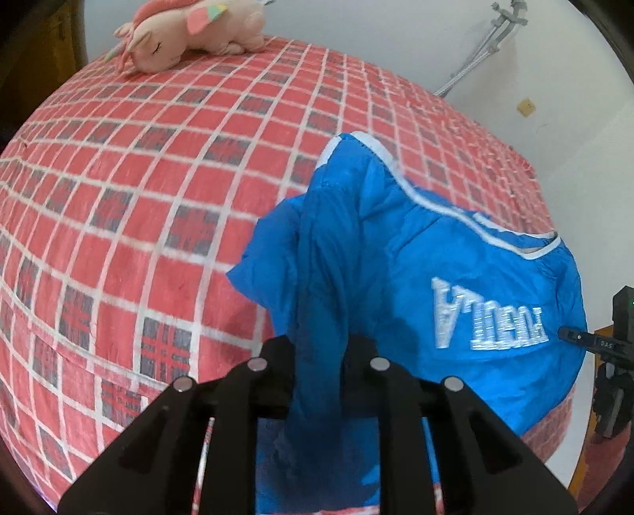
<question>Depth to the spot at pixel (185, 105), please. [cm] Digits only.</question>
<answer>23.8</answer>
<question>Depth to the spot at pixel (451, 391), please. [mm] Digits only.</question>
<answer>60</answer>
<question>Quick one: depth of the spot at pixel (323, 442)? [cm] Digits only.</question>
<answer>7.3</answer>
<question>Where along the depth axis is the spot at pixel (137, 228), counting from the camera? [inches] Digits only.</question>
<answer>6.6</answer>
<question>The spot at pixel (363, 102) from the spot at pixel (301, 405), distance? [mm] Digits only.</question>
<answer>431</answer>
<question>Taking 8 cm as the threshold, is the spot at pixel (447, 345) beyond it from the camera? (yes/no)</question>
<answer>Yes.</answer>
